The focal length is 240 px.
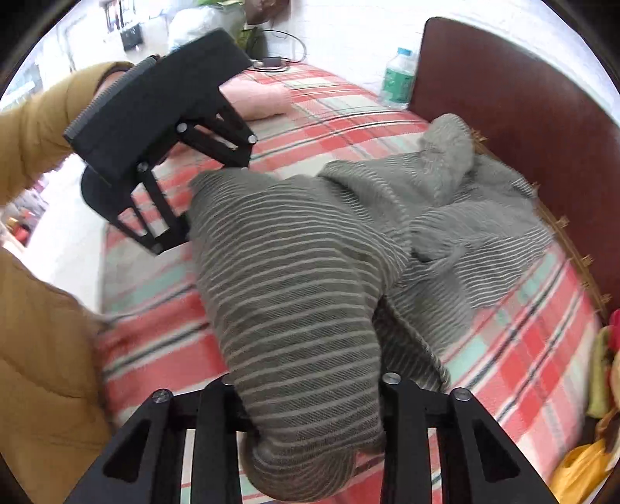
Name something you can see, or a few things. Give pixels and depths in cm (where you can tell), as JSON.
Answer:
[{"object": "jumper", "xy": [302, 271]}, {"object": "folded pink cloth", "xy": [260, 101], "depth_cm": 31.5}, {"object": "dark red headboard", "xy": [523, 116]}, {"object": "water bottle", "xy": [399, 78]}]

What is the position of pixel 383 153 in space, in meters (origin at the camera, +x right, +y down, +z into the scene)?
(0.099, -0.153, 0.284)

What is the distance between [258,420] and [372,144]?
0.337 meters

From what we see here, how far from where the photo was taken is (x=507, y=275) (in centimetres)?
14.5

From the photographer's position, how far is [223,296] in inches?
3.31

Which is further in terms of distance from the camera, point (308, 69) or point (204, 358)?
point (308, 69)

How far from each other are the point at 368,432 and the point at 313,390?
24mm

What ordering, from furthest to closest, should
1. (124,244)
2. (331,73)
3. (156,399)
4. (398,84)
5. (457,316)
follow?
1. (331,73)
2. (398,84)
3. (124,244)
4. (457,316)
5. (156,399)

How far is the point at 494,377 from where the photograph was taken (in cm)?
13.6

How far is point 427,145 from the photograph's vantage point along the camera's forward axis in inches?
8.43

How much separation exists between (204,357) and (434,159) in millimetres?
268

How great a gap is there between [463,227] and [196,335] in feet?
0.706

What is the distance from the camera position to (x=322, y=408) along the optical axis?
0.063 metres

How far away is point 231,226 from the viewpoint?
0.311ft

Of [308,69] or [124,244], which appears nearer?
[124,244]

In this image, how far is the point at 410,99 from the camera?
1.245 ft

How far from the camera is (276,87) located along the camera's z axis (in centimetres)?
32.0

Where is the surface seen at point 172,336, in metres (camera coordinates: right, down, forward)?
(-0.104, 0.052, 0.155)
